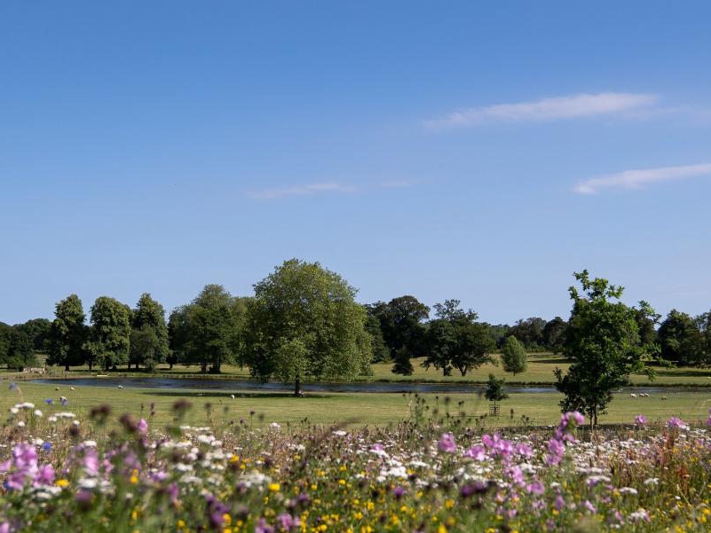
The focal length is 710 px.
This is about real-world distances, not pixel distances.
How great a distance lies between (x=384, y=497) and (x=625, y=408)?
1459 inches

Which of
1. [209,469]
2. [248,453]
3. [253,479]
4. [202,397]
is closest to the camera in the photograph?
[253,479]

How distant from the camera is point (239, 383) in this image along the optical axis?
7451 centimetres

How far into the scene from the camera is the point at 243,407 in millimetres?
38569

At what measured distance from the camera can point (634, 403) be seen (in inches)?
1789

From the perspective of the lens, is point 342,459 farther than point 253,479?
Yes

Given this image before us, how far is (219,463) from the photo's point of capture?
7.22 m

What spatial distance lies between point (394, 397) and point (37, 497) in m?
49.1

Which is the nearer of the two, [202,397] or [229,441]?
[229,441]

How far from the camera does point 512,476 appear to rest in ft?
23.9

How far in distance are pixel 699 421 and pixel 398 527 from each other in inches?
663

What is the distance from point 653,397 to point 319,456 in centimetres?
4764

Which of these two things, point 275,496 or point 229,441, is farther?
point 229,441

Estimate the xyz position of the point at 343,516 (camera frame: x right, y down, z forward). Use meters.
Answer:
(-0.12, 2.50, 7.11)

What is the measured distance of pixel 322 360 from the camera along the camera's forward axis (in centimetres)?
5186

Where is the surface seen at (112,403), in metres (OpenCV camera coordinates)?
(-13.37, 7.57, 39.04)

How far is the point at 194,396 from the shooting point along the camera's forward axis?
162ft

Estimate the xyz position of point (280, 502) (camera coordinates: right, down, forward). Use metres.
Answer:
(-0.65, 2.03, 6.11)

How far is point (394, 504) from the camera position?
23.4ft

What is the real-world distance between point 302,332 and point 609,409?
22.1m

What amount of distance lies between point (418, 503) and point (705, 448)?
8165 millimetres

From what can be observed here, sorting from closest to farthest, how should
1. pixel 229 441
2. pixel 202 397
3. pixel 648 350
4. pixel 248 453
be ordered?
pixel 248 453, pixel 229 441, pixel 648 350, pixel 202 397

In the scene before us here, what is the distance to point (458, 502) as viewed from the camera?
6.59 meters
